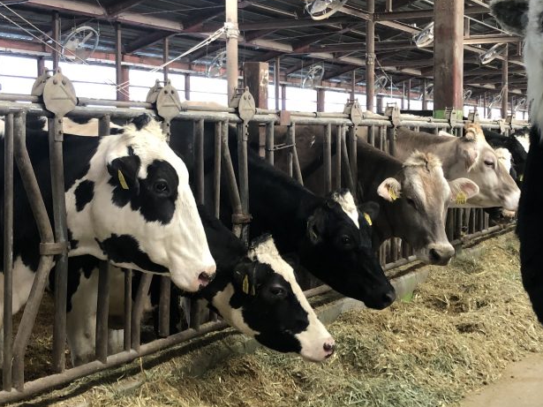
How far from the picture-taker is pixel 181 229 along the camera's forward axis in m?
3.12

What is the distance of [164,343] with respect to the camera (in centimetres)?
358

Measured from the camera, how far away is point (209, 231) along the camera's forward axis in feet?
11.6

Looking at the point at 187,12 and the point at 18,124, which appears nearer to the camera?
the point at 18,124

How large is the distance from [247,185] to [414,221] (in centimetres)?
143

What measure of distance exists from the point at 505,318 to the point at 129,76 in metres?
17.0

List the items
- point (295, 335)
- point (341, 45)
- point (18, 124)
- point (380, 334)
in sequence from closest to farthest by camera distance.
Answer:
point (18, 124)
point (295, 335)
point (380, 334)
point (341, 45)

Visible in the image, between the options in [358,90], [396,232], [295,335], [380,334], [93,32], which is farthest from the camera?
[358,90]

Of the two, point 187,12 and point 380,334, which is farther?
point 187,12

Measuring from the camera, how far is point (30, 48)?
16.8 m

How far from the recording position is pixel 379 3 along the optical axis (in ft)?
59.0

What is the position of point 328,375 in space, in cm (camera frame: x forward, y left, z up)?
(349, -29, -85)

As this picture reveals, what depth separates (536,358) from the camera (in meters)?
4.31

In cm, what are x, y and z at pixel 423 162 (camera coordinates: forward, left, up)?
(509, -114, 31)

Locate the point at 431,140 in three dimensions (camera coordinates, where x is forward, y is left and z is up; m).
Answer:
(6.20, -1.46, 0.57)

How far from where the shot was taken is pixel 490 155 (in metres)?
6.04

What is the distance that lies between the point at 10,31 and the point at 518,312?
1498cm

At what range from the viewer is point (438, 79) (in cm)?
571

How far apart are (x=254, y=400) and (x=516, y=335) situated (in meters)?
2.13

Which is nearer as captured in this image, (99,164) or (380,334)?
(99,164)

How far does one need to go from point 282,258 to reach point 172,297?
1233 mm

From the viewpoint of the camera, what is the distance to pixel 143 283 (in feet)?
11.6

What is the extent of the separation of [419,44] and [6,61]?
428 inches
